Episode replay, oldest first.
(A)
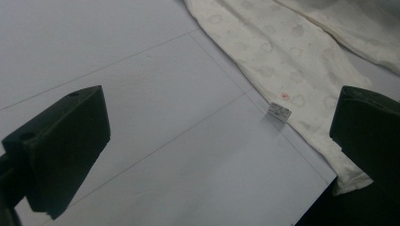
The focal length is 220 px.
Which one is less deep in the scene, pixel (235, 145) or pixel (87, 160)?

pixel (87, 160)

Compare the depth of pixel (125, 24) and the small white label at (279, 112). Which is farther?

pixel (125, 24)

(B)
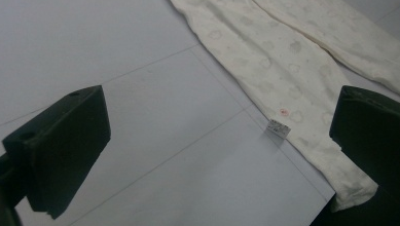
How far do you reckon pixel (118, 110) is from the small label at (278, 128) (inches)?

5.6 in

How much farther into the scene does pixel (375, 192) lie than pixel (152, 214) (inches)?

1.5 in

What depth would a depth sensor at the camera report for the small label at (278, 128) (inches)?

7.8 in

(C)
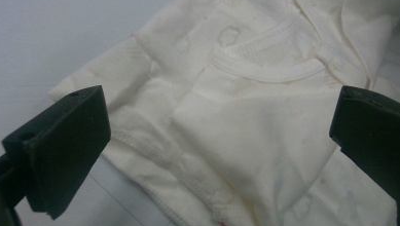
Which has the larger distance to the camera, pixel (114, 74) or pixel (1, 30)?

pixel (1, 30)

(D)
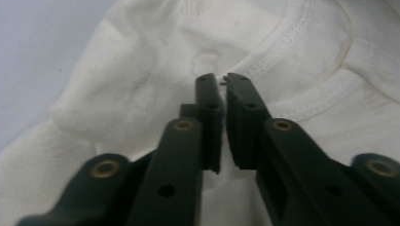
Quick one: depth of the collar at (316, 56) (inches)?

3.8 in

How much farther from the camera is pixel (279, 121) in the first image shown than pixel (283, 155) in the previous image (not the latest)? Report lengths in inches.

2.3 in

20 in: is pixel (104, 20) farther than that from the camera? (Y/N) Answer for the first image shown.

N

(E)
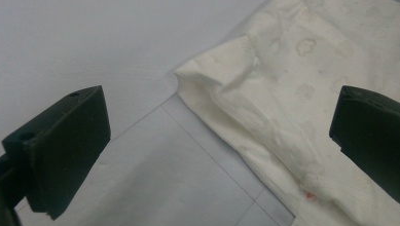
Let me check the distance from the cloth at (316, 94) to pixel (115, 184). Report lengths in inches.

6.7 in

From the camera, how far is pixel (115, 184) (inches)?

5.4 in

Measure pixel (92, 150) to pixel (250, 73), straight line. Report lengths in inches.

5.1 in

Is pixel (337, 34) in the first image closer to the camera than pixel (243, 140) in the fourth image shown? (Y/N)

N

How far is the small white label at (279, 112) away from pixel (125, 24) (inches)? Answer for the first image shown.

7.1 in

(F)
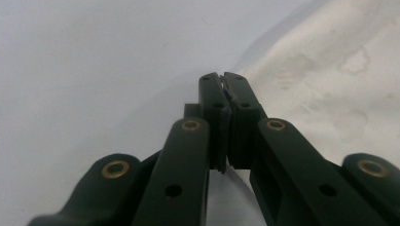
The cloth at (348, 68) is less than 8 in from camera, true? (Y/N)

Y

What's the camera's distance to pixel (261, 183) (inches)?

3.1 in

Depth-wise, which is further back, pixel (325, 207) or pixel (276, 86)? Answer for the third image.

pixel (276, 86)

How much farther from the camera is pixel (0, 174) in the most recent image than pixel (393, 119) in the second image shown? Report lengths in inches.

1.3 in

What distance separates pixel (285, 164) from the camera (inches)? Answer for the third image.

5.8 in

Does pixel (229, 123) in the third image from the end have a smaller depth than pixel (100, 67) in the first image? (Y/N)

Y

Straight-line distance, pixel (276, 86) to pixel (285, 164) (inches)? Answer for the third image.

2.2 in

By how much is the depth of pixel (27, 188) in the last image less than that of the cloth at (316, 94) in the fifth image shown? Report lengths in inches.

3.7 in

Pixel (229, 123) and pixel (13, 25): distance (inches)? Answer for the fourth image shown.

5.0 in

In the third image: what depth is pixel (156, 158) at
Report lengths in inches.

5.4 in

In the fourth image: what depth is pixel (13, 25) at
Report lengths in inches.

4.8 in

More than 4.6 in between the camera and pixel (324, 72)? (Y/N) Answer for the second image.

Y

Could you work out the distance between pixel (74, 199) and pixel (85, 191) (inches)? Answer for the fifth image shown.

0.3 in

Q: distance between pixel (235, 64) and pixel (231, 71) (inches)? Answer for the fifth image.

0.3 in

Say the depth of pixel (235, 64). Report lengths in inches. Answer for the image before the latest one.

6.4 in

